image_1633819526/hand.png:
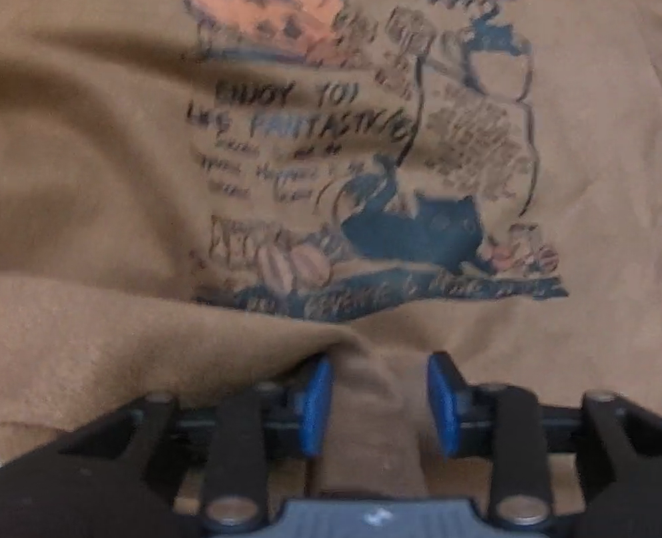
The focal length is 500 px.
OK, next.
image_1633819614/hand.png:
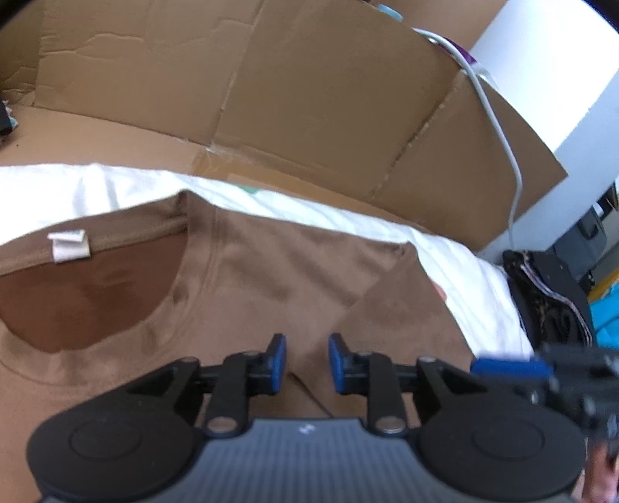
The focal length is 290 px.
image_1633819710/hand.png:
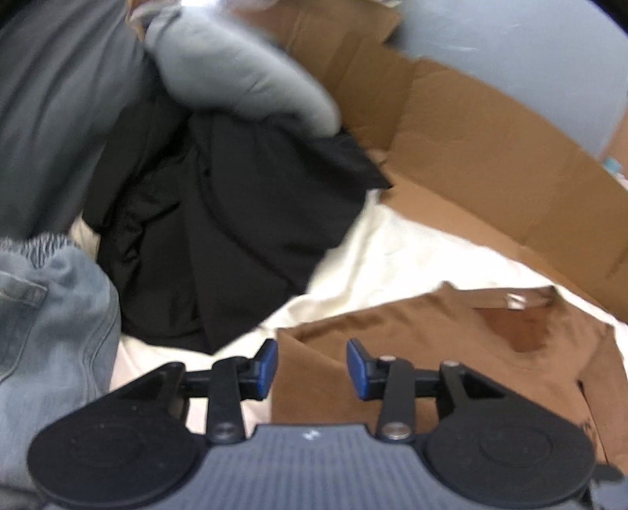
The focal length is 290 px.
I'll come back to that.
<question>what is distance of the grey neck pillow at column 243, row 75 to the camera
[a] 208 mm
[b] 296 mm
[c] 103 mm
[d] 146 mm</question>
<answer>[a]</answer>
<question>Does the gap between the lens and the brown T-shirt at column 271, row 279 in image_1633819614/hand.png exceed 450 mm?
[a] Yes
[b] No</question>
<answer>[b]</answer>
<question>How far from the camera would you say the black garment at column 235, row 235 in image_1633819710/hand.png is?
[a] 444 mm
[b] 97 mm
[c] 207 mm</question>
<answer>[c]</answer>
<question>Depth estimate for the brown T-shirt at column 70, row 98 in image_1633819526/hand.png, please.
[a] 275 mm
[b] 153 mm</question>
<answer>[b]</answer>
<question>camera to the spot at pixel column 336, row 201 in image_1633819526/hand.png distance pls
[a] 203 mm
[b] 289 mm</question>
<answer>[a]</answer>
